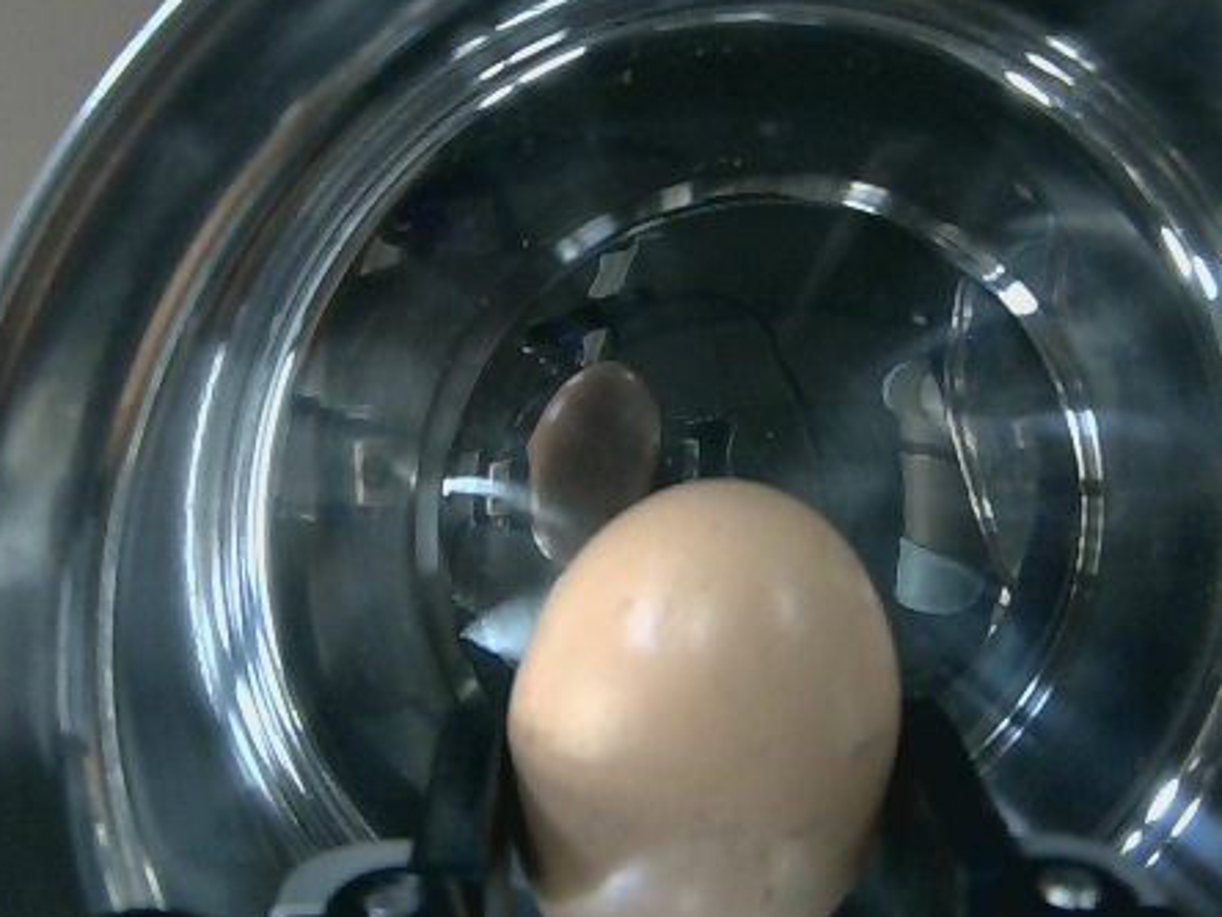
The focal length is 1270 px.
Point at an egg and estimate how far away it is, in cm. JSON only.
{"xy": [708, 687], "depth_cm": 13.8}
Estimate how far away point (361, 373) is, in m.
0.233
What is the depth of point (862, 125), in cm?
23.8
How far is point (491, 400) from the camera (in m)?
0.244
